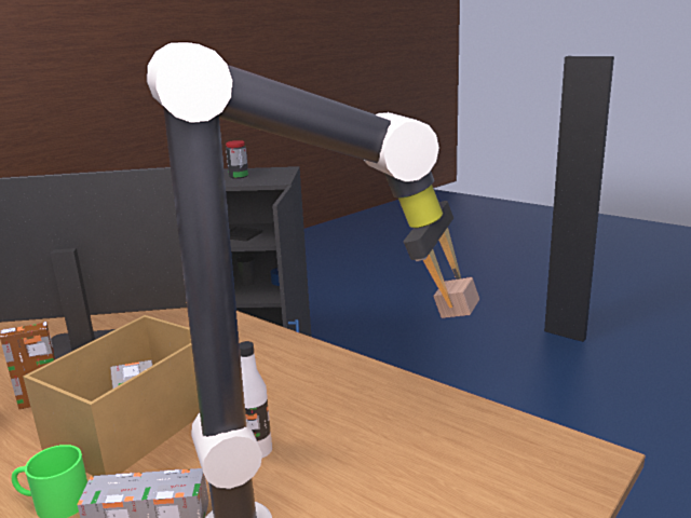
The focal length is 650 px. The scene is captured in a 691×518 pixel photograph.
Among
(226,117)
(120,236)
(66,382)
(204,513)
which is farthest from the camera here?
(120,236)

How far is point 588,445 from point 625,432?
4.629ft

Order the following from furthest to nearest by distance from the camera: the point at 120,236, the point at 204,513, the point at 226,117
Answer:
1. the point at 120,236
2. the point at 204,513
3. the point at 226,117

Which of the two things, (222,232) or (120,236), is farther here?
(120,236)

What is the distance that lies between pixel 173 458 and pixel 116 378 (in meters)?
0.20

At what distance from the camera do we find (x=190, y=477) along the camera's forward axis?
1088mm

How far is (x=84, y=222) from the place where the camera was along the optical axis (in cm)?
157.1

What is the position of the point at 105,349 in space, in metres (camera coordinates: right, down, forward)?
(-0.513, 0.193, 1.380)

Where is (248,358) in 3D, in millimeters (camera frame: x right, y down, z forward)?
(-176, 182, 1179)

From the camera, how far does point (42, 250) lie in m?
1.59

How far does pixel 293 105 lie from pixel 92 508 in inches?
28.49

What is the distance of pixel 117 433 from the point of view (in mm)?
1193

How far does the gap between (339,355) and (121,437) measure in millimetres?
572

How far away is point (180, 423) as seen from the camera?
1.33 metres

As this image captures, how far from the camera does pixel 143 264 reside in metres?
1.62

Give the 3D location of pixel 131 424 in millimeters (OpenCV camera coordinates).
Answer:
(-404, 313, 1219)

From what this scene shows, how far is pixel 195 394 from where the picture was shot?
53.51 inches

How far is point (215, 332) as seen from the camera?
879 mm

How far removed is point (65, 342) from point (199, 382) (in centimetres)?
95.5

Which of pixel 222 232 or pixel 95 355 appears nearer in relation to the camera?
pixel 222 232

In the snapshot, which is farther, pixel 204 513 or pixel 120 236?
pixel 120 236

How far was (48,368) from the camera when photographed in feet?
4.16

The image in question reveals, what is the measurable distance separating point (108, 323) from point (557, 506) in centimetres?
129.1
